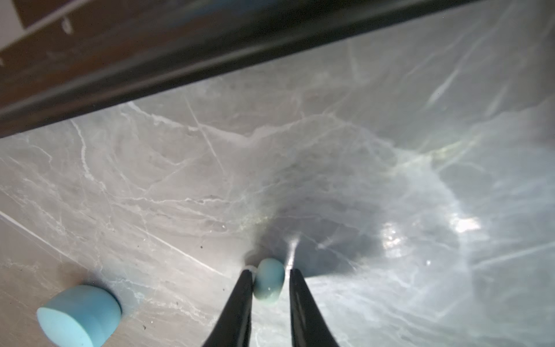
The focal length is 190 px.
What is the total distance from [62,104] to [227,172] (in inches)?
3.66

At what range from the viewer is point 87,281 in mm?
162

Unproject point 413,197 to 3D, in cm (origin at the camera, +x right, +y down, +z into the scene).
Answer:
(5.5, 1.1, 7.4)

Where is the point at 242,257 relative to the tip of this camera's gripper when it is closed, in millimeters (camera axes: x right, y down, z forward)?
(-14, -4, 12)

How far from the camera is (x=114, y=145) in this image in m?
0.11

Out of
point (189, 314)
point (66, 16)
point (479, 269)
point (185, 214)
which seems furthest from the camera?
point (189, 314)

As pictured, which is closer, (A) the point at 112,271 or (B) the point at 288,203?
(B) the point at 288,203

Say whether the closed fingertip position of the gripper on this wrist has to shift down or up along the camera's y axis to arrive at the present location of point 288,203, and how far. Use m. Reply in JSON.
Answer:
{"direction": "up", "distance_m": 0.035}

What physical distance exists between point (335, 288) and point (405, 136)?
7.3 centimetres

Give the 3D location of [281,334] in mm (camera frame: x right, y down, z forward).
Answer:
(6, 92, 114)

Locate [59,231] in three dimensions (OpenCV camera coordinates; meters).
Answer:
(-0.166, 0.047, 0.153)

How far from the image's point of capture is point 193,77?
0.08m

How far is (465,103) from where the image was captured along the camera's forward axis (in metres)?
0.06

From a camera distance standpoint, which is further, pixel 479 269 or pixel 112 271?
pixel 112 271

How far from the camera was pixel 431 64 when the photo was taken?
62 millimetres

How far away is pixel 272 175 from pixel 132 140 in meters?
0.08

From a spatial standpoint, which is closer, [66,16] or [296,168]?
[66,16]

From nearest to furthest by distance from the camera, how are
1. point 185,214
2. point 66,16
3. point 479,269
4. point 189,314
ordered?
point 66,16 → point 479,269 → point 185,214 → point 189,314

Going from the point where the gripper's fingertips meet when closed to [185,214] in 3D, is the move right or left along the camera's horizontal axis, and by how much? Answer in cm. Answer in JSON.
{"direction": "left", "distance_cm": 4.7}

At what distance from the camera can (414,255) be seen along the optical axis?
80mm

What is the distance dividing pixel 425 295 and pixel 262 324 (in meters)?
0.09

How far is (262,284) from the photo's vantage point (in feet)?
0.30

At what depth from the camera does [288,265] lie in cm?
9.9

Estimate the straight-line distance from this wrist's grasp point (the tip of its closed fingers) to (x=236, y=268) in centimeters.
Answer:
2.5

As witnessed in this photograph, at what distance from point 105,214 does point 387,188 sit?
0.548ft

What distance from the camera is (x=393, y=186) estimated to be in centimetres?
7.5

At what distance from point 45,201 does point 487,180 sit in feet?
0.85
